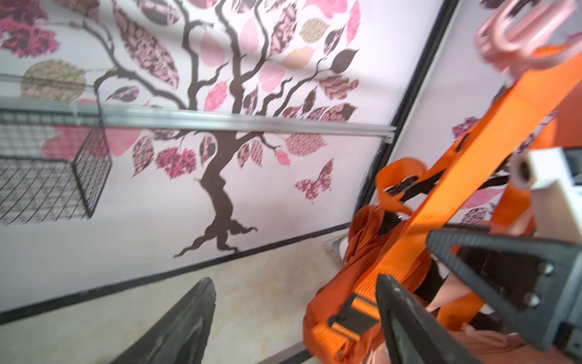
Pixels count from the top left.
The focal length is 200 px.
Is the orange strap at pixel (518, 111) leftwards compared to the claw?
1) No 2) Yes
1)
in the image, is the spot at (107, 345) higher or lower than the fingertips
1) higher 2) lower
2)
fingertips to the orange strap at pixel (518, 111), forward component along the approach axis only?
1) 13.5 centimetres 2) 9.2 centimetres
2)
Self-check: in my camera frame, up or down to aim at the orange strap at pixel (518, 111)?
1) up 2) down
1)
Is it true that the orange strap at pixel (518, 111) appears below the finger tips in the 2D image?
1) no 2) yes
1)
